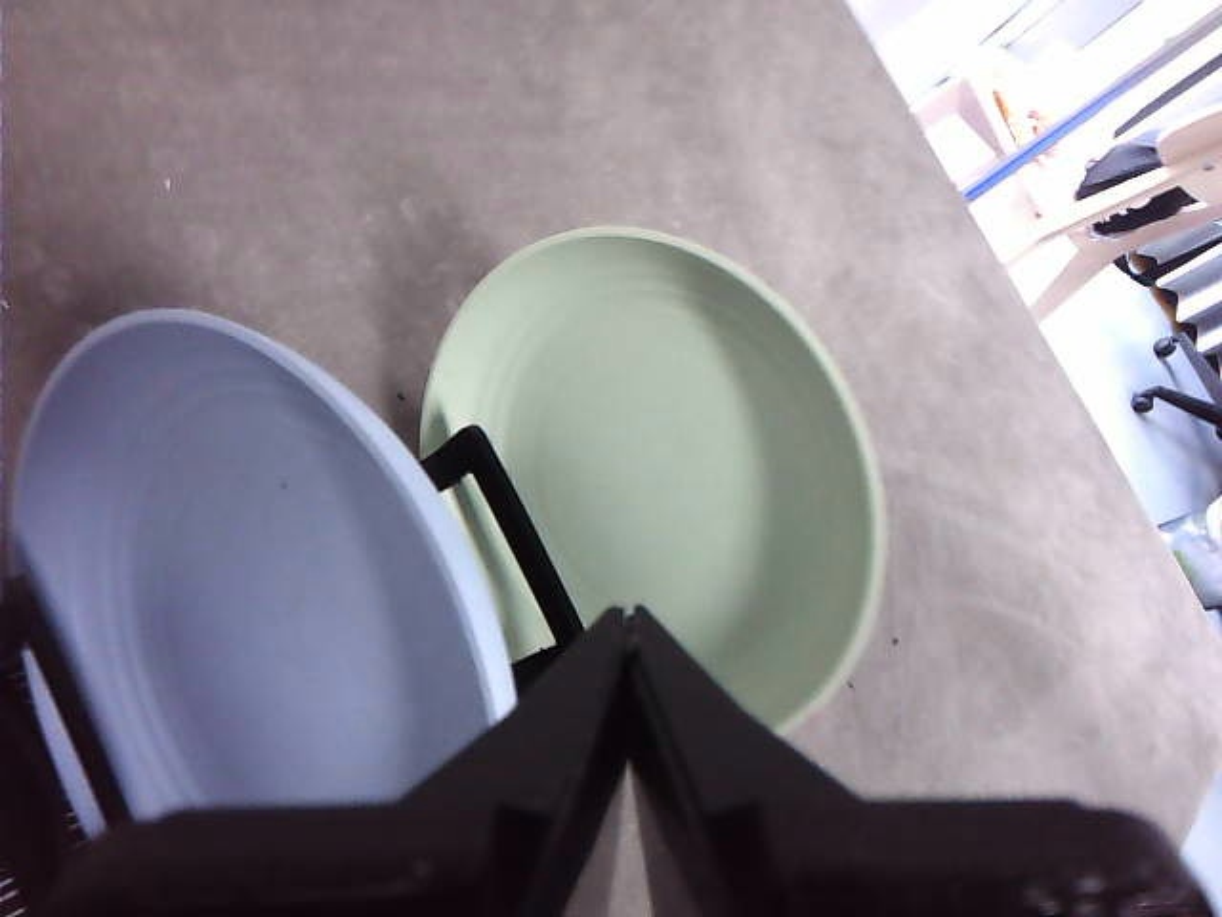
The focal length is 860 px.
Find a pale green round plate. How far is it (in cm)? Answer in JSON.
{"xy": [676, 430], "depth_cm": 32.5}
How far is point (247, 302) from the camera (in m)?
0.392
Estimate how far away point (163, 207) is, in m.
0.389
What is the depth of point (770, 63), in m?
0.695
